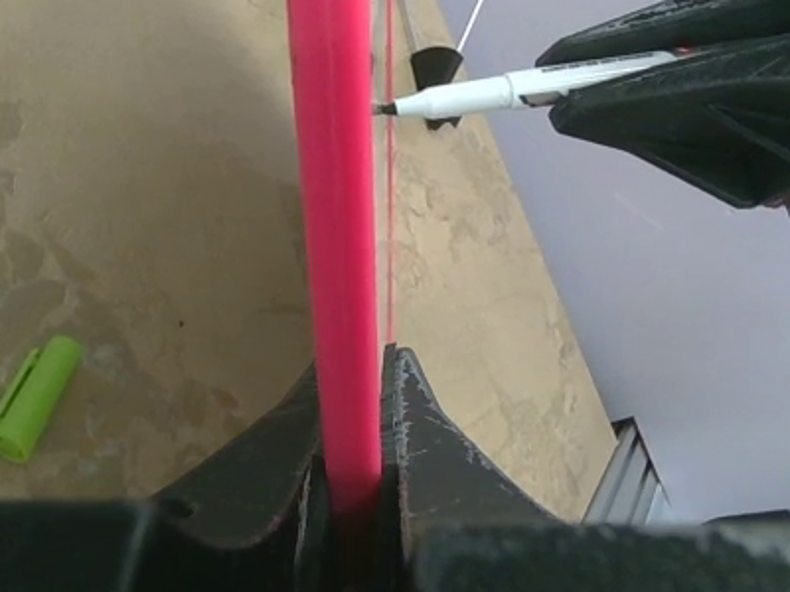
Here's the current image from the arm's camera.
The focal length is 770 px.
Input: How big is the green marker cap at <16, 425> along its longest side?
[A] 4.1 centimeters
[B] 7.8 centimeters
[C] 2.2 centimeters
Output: [A]
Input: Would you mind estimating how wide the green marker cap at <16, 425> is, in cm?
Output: 1.5 centimeters
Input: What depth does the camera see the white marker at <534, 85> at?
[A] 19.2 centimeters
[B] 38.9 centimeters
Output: [A]
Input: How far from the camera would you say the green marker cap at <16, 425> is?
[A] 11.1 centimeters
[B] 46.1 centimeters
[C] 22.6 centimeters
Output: [C]
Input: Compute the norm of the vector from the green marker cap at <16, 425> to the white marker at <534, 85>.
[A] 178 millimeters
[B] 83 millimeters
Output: [A]
